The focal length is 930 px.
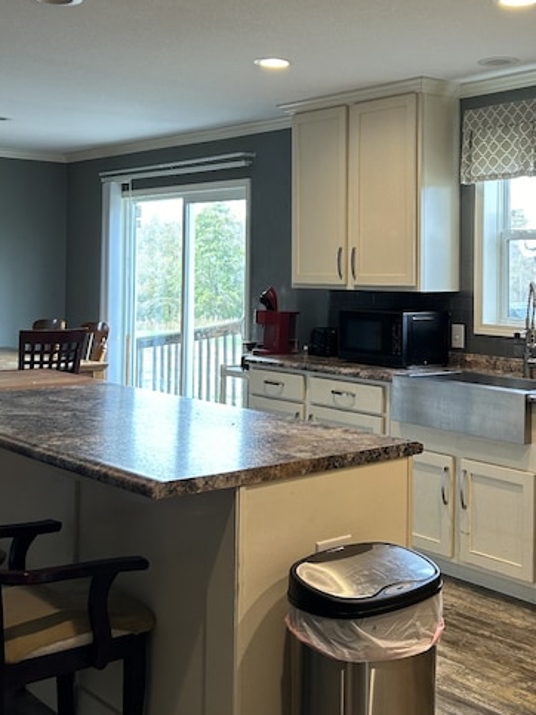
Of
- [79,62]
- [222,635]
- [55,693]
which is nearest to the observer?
[222,635]

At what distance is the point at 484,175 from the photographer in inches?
180

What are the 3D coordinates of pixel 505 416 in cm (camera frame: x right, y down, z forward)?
(99, 25, 381)

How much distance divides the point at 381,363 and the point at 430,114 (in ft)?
4.26

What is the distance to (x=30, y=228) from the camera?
810 centimetres

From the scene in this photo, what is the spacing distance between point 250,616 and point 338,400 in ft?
8.15

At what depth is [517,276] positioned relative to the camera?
4602 millimetres

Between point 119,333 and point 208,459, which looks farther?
point 119,333

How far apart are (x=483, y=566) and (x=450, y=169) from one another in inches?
78.2

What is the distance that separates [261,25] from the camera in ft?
11.8

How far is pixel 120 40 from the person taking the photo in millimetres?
3924

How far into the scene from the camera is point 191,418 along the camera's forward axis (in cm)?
294

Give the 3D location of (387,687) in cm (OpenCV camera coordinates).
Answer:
(27, 74, 216)

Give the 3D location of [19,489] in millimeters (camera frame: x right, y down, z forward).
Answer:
(-814, 428, 3195)

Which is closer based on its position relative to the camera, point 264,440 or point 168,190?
point 264,440

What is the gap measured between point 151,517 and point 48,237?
19.9 ft

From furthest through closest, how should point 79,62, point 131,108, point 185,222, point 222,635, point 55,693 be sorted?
point 185,222 > point 131,108 > point 79,62 > point 55,693 > point 222,635

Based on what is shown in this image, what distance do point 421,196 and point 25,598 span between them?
9.31 ft

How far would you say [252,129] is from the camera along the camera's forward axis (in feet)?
20.0

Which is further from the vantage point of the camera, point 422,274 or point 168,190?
point 168,190

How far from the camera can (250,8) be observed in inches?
132

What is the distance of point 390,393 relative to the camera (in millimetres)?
4423

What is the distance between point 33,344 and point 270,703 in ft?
10.5
